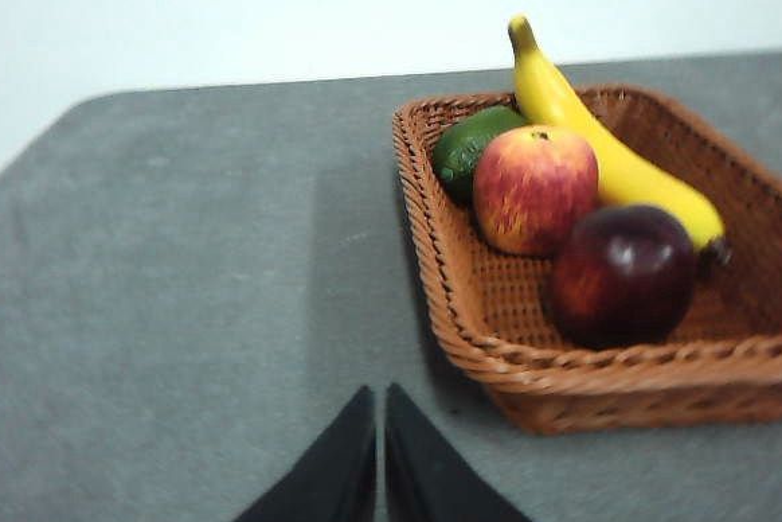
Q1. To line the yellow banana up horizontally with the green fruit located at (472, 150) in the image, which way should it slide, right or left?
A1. Left

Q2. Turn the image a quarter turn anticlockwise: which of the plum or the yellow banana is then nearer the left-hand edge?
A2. The yellow banana

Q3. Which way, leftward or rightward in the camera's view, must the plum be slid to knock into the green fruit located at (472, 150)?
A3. Leftward

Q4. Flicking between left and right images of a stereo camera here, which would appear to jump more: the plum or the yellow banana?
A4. The plum

